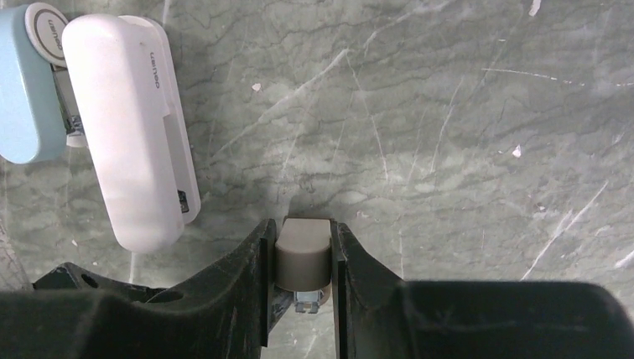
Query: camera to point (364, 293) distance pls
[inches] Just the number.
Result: 3
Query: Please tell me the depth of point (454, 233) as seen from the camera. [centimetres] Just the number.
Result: 20
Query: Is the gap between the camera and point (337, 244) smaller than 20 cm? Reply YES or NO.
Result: YES.
